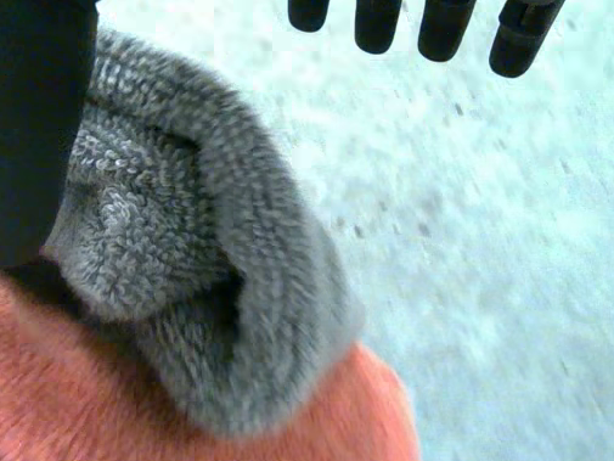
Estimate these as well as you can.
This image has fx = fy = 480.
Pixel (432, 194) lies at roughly 55 cm from the camera.
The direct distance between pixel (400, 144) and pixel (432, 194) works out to 7 cm.
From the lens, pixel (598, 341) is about 56 cm away.
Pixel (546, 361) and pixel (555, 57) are 35 cm apart.
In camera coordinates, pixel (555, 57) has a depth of 55 cm.
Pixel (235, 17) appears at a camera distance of 54 cm.
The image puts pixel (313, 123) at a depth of 54 cm.
